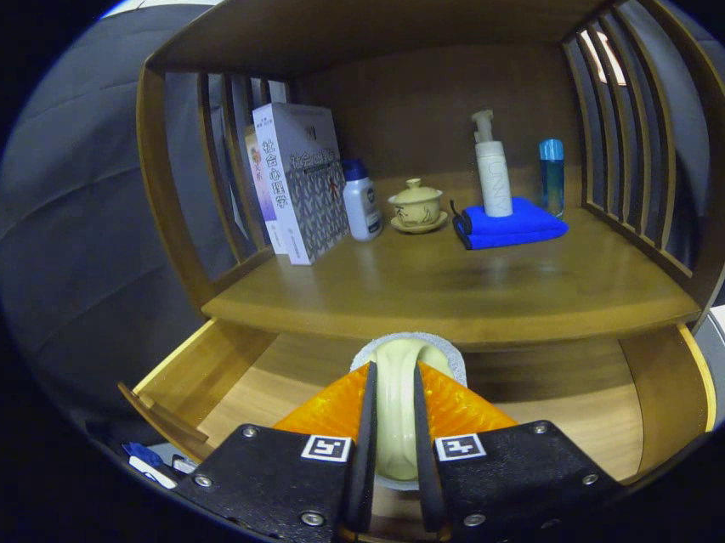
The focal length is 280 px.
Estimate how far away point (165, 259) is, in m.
0.637
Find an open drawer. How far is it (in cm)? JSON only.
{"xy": [249, 381], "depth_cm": 28.7}
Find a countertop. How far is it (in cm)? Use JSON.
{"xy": [454, 288], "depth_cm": 25.2}
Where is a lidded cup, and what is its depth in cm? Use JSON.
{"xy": [417, 206], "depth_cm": 37.4}
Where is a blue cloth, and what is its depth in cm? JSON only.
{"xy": [513, 224], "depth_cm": 32.4}
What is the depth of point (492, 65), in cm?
34.9
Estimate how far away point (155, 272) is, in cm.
60.6
